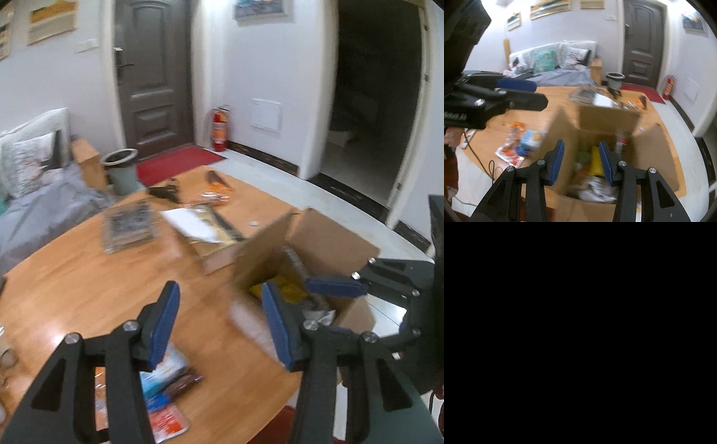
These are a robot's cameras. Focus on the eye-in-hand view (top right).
Query: How far is the dark sesame bar near (620, 142) to the yellow bag near (596, 162)?
Result: roughly 7.2 cm
Query: How far is pixel (598, 27) to the bin near (614, 79)?
Result: roughly 91.9 cm
Query: How far is the open cardboard box near (608, 117) to pixel (519, 138)?
Result: roughly 34.6 cm
Query: How far is pixel (590, 188) to pixel (514, 143)?
Result: roughly 30.4 cm
Query: How far is pixel (531, 139) to pixel (648, 186)?
Result: roughly 33.2 cm
Query: Roughly how much farther back than the open cardboard box near (608, 117) is the bin near (614, 79)?
Result: roughly 117.3 cm
Query: Please report the distance between the lens and the yellow bag near (596, 162).
Result: roughly 21.5 cm
